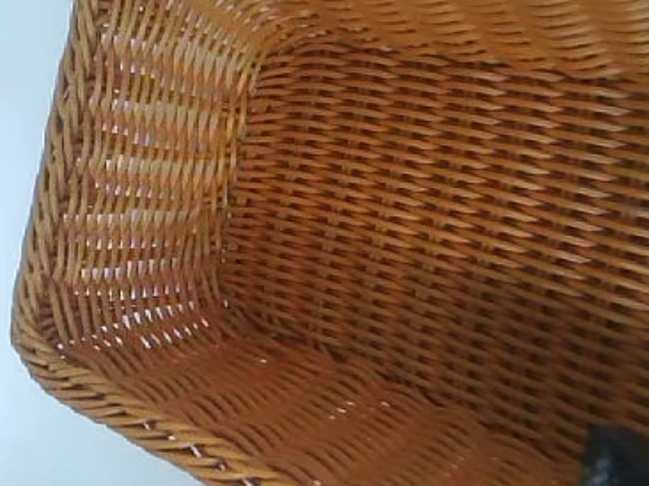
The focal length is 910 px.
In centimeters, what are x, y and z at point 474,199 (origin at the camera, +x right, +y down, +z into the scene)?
(5.1, -1.5, 31.7)

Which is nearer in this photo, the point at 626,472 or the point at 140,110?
the point at 626,472

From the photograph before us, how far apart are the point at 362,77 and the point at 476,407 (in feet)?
0.427

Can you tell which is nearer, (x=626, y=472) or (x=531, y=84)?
(x=626, y=472)

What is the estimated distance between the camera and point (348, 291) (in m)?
0.344

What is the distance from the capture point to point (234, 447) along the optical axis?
25.8 centimetres

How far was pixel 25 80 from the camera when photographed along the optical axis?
481 mm

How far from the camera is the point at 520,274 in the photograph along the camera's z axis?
0.999 ft

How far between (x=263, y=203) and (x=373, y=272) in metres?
0.061

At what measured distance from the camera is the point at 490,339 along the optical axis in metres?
0.311

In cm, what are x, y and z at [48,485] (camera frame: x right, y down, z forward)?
(-13.5, 11.9, 44.0)

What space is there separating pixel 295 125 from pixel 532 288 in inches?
4.68

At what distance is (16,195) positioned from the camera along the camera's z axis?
475 millimetres

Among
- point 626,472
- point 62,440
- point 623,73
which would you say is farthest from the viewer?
point 62,440

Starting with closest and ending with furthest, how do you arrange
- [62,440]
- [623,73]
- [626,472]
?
[626,472]
[623,73]
[62,440]

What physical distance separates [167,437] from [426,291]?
0.355 feet

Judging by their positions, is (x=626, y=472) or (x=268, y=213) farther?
(x=268, y=213)

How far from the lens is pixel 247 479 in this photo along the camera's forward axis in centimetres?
24.8

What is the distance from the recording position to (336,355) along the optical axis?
346 millimetres

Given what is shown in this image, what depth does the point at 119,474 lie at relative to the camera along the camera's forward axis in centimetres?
41.1

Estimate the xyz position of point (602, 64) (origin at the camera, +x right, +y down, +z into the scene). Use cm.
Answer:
(8.6, -5.5, 29.1)

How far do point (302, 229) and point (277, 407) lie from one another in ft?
0.278

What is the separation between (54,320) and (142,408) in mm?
70
